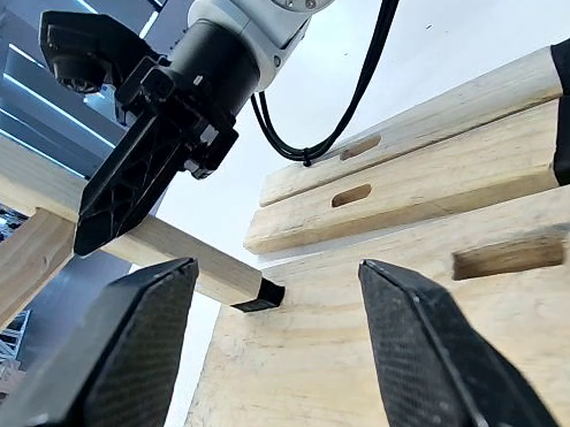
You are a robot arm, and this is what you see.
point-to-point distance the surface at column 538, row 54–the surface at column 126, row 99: 21.1 centimeters.
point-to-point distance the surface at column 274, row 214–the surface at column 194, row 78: 11.7 centimeters.
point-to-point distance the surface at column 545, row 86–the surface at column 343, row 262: 12.6 centimeters.
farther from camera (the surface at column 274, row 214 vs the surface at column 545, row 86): The surface at column 274, row 214.
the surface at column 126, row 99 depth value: 18.8 centimeters.
